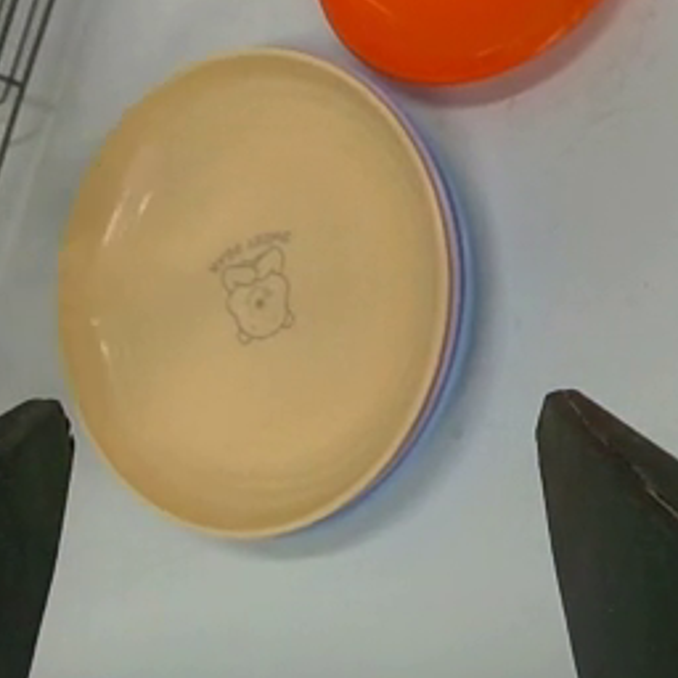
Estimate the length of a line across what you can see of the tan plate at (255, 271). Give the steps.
Actual size ~ 19.8 cm
Edges: (254, 51), (254, 536)
Size in pixels = 536 - 51 = 485 px
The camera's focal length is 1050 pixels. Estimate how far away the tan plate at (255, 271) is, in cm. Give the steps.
Depth = focal length * actual size / size in pixels = 1050 * 19.8 / 485 = 42.9 cm
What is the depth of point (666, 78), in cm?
37.6
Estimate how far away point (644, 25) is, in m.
0.383
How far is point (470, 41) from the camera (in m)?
0.412
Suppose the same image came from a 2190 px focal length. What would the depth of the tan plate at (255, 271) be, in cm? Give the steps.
Depth = focal length * actual size / size in pixels = 2190 * 19.8 / 485 = 89.4 cm
